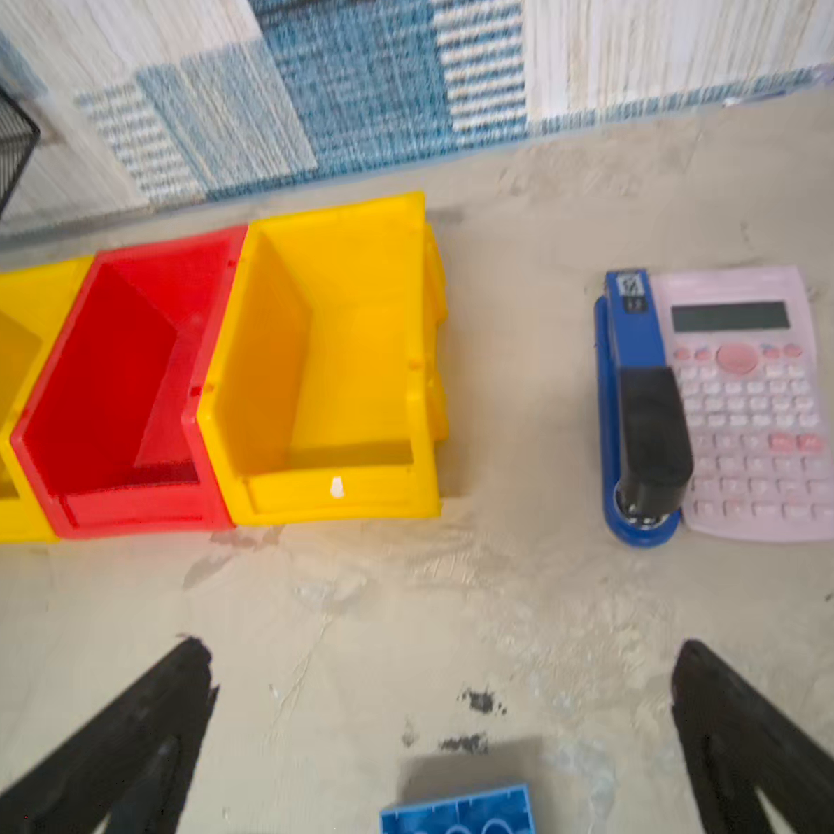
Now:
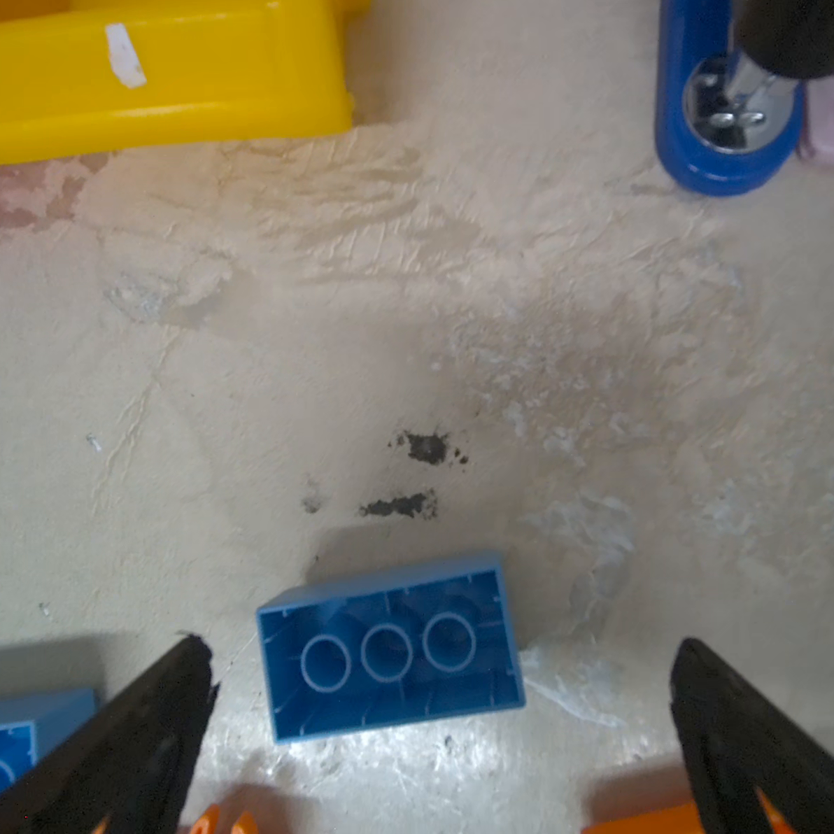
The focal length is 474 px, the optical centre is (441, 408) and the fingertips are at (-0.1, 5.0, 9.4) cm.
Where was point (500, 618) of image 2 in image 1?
[528, 825]
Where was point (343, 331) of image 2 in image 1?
[429, 620]
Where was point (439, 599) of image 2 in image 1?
[490, 809]
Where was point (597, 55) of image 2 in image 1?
[569, 465]
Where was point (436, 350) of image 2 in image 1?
[485, 635]
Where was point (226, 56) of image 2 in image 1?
[385, 488]
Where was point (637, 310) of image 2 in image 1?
[603, 614]
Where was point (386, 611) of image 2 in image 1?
[457, 817]
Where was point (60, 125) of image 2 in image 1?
[298, 514]
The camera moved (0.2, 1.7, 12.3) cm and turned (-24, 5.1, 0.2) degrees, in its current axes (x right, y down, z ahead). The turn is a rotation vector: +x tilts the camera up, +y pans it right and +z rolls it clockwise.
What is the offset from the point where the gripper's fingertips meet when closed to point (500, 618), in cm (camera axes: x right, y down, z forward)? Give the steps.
Same point in image 1: (528, 825)
Lens distortion: small, but non-square pixels can throw off triangulation
Depth ≈ 12.7 cm
Right of the camera ≈ 1.6 cm
Down from the camera ≈ 5.3 cm
From the fingertips = (right, down, depth) − fingertips = (1.6, 5.3, 12.7) − (-0.1, 5.0, 9.4) = (1.7, 0.3, 3.3) cm
Between the fingers? no
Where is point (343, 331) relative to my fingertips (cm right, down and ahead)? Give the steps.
Same point in image 1: (429, 620)
Lens distortion: small, but non-square pixels can throw off triangulation
Depth ≈ 14.9 cm
Right of the camera = (x − centre x) × depth / focal length = (343 − 441) × 14.9 / 474 = -3.1 cm
Down from the camera = (y − centre y) × depth / focal length = (331 − 408) × 14.9 / 474 = -2.4 cm
From the fingertips = (right, down, depth) − fingertips = (-3.1, -2.4, 14.9) − (-0.1, 5.0, 9.4) = (-3.0, -7.4, 5.5) cm
Between the fingers? no
